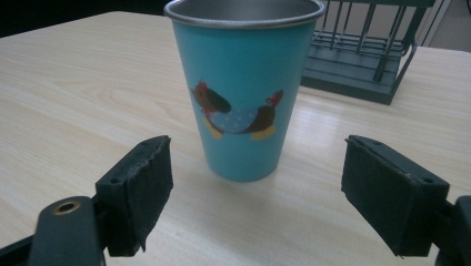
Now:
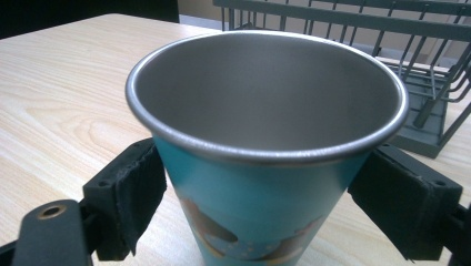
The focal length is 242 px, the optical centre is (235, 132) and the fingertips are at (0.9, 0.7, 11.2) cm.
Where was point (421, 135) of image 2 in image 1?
[379, 87]
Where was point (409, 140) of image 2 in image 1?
[370, 91]
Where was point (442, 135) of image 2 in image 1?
[393, 85]
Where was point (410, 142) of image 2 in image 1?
[371, 93]
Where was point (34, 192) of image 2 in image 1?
[74, 133]
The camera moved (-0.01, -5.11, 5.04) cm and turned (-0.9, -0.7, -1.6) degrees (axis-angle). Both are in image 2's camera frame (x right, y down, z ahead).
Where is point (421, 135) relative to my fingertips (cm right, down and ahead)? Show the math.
Same point in image 1: (379, 87)
Lens distortion: small
Without the rotation = (379, 87) rotated by (0.9, 0.7, 1.6) degrees = (385, 87)
Disparity in y = 87 - 135 = -48 px
Pixels from centre = 87 - 132 = -45 px
Depth = (focal length * move down - pixels from centre * move ahead) / disparity = (242 * (-5.11) - (-45) * 5.04) / (-48) = (-1236.62 - (-226.8)) / (-48) = -1009.82 / (-48) = 21.0 cm
Right of the camera ≈ 16.3 cm
Down from the camera ≈ 0.3 cm
Offset = (right, down, depth) - fingertips = (16.3, 0.3, 21.0) - (0.9, 0.7, 11.2) = (15.4, -0.4, 9.8) cm
Is that point where the fingertips would close? no
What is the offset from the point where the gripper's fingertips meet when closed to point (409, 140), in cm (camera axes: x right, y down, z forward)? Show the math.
Same point in image 1: (370, 91)
Lens distortion: small
Without the rotation = (370, 91) rotated by (0.9, 0.7, 1.6) degrees = (375, 91)
Disparity in y = 91 - 140 = -49 px
Pixels from centre = 91 - 132 = -41 px
Depth = (focal length * move down - pixels from centre * move ahead) / disparity = (242 * (-5.11) - (-41) * 5.04) / (-49) = (-1236.62 - (-206.64)) / (-49) = -1029.98 / (-49) = 21.0 cm
Right of the camera ≈ 15.3 cm
Down from the camera ≈ 0.7 cm
Offset = (right, down, depth) - fingertips = (15.3, 0.7, 21.0) - (0.9, 0.7, 11.2) = (14.4, 0.0, 9.8) cm
Is that point where the fingertips would close? no
